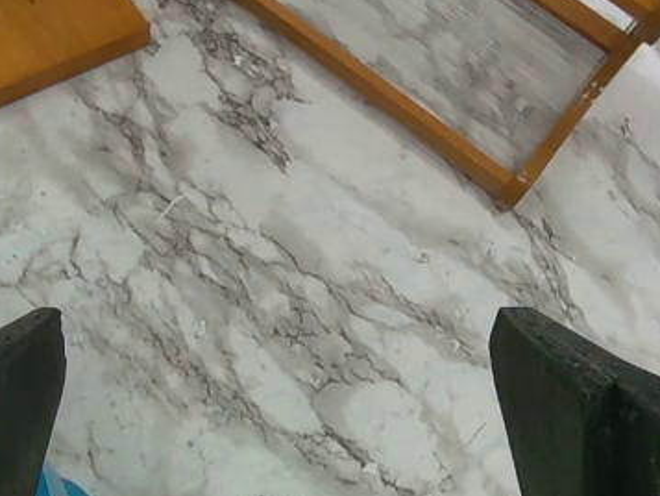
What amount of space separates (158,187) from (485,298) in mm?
214

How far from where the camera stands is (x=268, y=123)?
0.479 meters

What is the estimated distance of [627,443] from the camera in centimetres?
9.1

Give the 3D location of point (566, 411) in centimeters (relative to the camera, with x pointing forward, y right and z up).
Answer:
(11.1, 3.6, -2.5)

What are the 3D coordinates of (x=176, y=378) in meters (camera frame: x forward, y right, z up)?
(0.401, -0.085, -0.072)

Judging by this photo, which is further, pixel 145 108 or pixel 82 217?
pixel 145 108

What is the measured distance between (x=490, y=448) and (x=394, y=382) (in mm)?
66

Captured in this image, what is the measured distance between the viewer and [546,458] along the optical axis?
4.72 inches

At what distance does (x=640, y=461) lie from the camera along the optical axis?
0.288 feet

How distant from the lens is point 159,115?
18.33 inches

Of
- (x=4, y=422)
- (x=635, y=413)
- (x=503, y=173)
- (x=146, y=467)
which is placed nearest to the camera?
(x=635, y=413)

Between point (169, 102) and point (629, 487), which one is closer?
point (629, 487)

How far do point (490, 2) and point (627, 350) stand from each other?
10.99 inches

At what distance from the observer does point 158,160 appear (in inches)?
17.81

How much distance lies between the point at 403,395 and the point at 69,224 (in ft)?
0.719

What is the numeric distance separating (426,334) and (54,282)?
21.9cm

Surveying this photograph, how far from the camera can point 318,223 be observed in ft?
1.498

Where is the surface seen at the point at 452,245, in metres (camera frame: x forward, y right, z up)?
(0.469, 0.078, 0.002)

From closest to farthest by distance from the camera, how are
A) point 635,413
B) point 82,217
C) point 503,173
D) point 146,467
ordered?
1. point 635,413
2. point 146,467
3. point 82,217
4. point 503,173

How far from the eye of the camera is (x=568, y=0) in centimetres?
53.9

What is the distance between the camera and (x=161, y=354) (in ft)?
1.329

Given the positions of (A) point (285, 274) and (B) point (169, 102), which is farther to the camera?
(B) point (169, 102)

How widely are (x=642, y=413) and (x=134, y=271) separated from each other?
365mm
